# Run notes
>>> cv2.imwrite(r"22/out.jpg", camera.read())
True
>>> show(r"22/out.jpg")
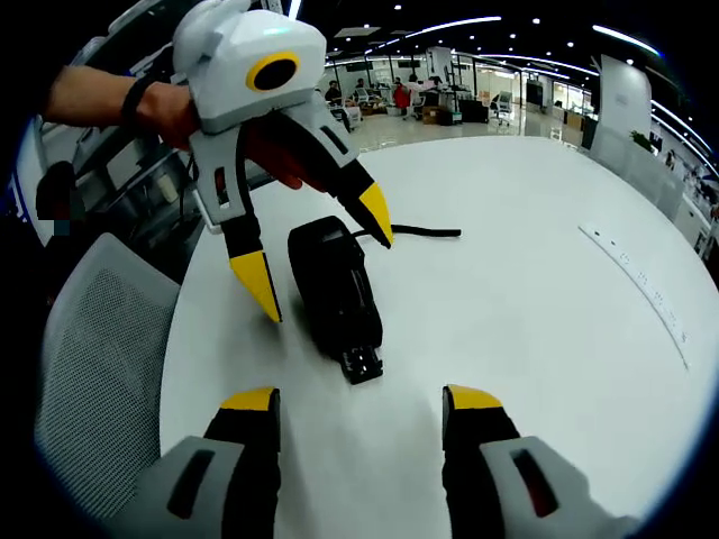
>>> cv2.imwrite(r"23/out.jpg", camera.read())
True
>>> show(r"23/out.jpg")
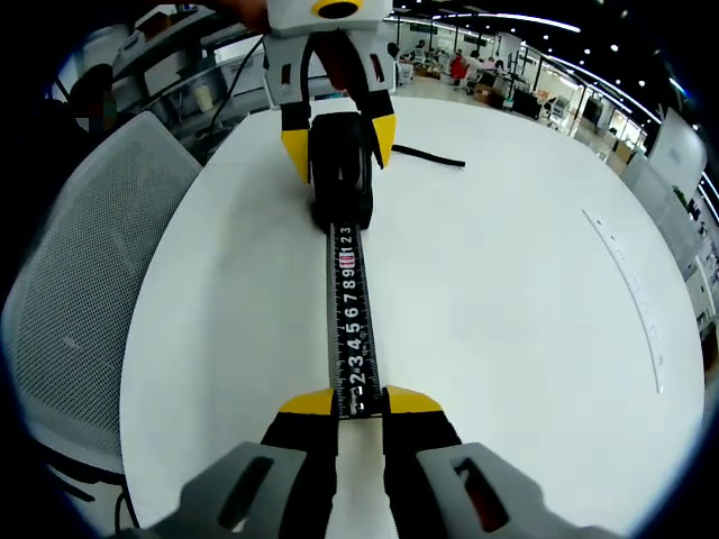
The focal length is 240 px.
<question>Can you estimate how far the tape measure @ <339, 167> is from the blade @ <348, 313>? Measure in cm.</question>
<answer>10.5cm</answer>
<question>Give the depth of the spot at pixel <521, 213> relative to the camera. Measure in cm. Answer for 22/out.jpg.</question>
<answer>Around 27.1cm.</answer>
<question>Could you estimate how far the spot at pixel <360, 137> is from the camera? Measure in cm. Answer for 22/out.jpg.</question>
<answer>I'd estimate 341.5cm.</answer>
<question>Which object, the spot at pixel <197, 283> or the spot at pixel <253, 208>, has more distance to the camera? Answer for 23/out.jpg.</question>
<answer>Farther: the spot at pixel <253, 208></answer>
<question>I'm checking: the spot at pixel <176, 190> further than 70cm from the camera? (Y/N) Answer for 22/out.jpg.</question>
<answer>Y</answer>
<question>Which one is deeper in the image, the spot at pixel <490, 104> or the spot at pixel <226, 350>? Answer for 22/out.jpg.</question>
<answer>The spot at pixel <490, 104> is farther.</answer>
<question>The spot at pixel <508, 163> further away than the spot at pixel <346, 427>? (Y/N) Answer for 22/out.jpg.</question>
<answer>Y</answer>
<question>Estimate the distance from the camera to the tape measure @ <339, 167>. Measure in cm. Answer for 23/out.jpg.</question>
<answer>I'd estimate 16.2cm.</answer>
